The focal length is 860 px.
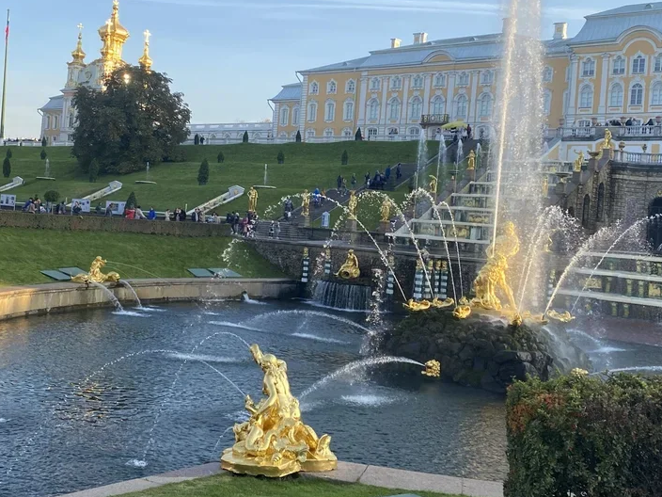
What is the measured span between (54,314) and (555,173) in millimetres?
24286

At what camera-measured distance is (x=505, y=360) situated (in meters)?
18.8

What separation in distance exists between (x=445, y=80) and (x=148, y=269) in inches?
1929

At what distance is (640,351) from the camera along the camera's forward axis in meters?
23.7

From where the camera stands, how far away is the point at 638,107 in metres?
63.2

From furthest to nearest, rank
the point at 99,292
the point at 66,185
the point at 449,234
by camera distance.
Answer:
the point at 66,185 → the point at 449,234 → the point at 99,292

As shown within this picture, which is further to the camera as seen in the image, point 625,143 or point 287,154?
point 287,154

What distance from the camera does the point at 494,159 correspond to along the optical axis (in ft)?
146

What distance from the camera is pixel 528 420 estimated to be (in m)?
5.56

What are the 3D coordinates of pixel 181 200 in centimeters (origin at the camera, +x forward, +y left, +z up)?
(5015, 877, 278)

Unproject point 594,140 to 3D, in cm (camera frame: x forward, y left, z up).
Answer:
(4755, -1464, 598)

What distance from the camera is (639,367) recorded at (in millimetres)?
20837

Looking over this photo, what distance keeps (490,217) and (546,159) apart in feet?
49.3

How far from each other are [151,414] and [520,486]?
1026 centimetres

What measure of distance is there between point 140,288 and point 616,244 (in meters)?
21.2

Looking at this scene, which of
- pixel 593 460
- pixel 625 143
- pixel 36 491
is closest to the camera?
pixel 593 460

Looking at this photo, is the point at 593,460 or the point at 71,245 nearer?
the point at 593,460

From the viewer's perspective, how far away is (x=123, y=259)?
1317 inches

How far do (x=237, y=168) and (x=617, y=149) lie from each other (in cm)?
2526

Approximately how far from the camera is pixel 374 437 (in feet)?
46.5

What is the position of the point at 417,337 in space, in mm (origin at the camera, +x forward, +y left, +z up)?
(20778, -2073, -2137)

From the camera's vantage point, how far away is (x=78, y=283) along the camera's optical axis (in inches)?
1092
